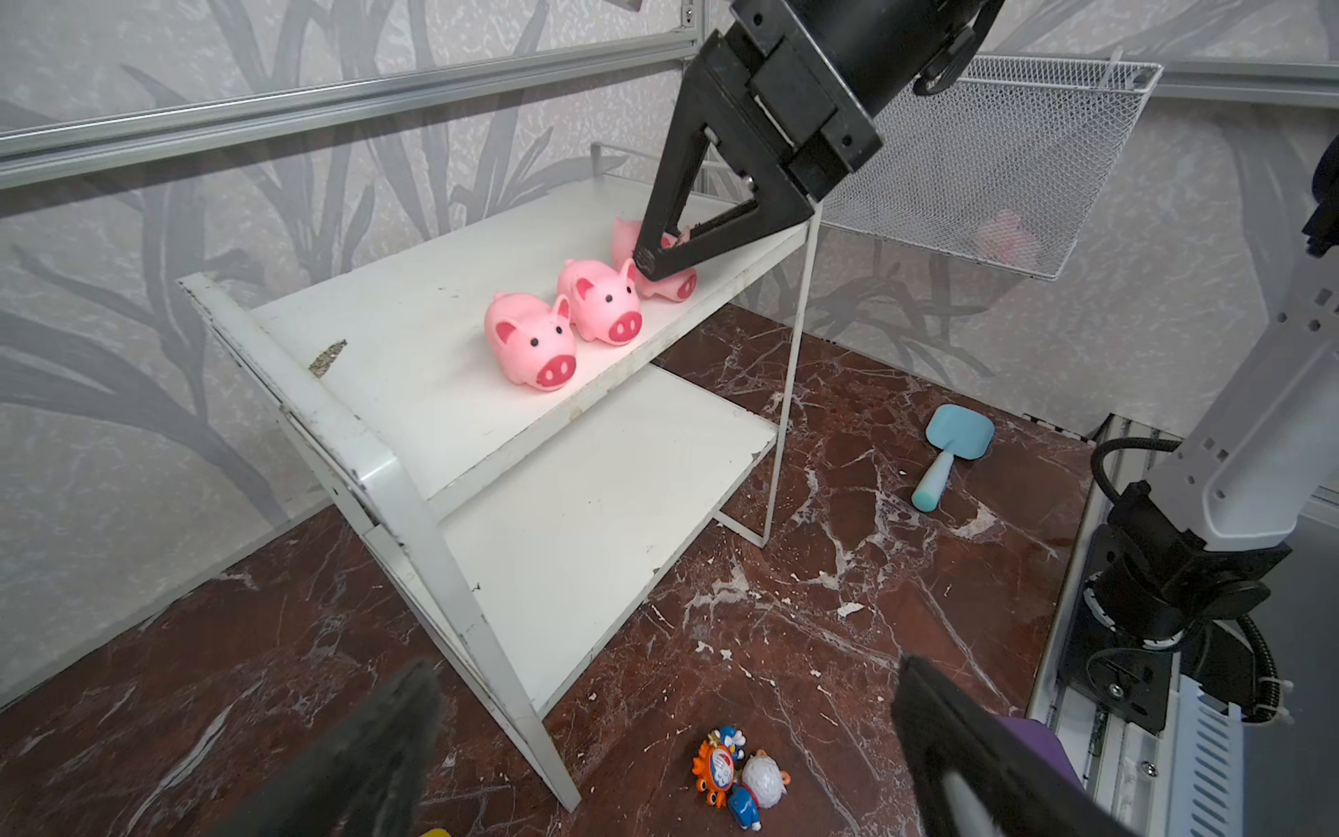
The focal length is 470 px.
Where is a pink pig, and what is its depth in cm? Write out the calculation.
Pixel: (527, 326)
Edges: (530, 294), (530, 385)
Size in the image = 385 - 294 = 91 px
Real size ≈ 3.7 cm
Distance = focal length * real size / size in the image = 470 * 3.7 / 91 = 19.1 cm
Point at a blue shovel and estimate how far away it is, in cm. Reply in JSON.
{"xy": [959, 431], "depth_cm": 62.1}
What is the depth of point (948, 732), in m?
0.076
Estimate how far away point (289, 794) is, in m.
0.062
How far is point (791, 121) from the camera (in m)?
0.164
